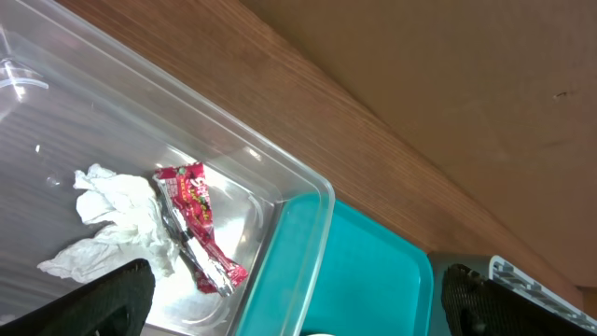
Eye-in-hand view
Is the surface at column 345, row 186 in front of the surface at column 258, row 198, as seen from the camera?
No.
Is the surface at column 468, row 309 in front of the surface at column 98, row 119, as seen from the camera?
Yes.
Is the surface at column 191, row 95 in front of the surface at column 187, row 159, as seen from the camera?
Yes.
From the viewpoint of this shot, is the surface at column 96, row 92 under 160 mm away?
No.
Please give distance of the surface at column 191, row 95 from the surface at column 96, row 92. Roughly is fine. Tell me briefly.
Roughly 116 mm in a straight line.
